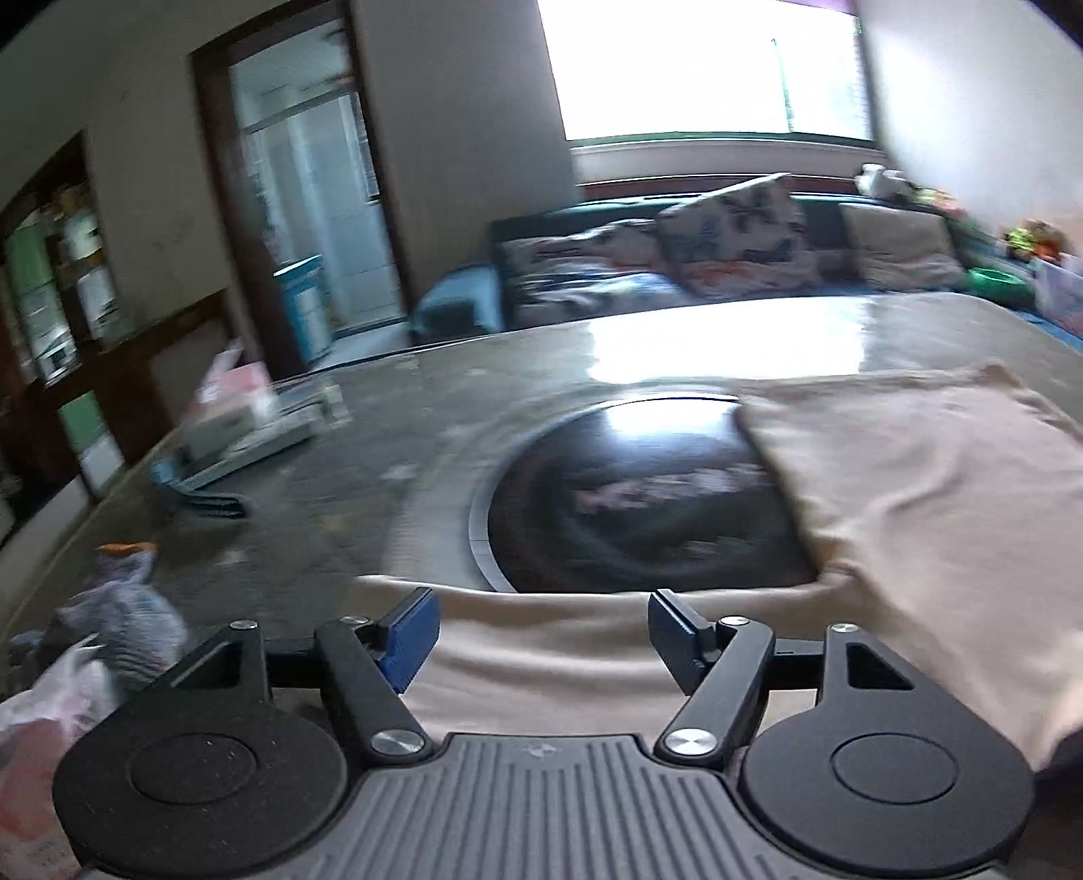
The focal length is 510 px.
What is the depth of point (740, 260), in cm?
177.7
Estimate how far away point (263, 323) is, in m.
2.171
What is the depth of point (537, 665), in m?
0.203
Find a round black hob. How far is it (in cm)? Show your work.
Position in the image: (652, 493)
Edges: (473, 503), (778, 489)
Span in the image = √((778 - 473)² + (503 - 489)²) = 305 px
Actual span ≈ 18.3 cm
Depth = focal length × actual span / span in the image = 510 × 18.3 / 305 = 30.6 cm
